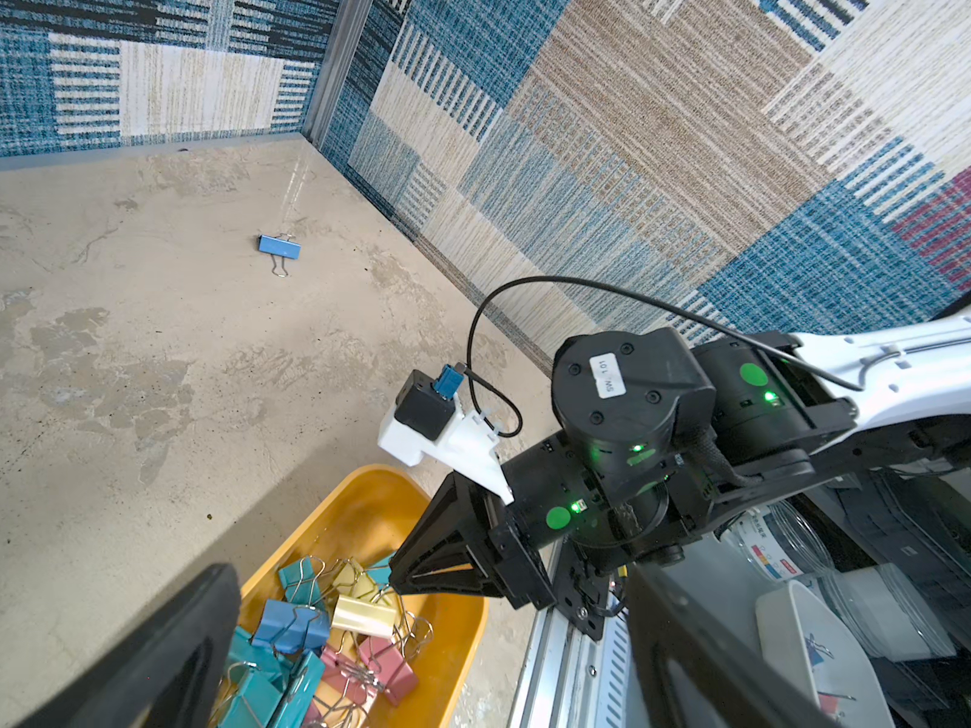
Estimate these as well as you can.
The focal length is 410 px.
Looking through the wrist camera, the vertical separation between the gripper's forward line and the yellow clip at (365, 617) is 218 mm down.
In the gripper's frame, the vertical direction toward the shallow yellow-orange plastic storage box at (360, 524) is down.
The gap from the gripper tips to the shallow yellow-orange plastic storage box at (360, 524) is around 329 mm.
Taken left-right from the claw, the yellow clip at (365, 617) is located 54 mm to the left.
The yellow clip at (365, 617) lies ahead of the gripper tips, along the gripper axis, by 127 mm.
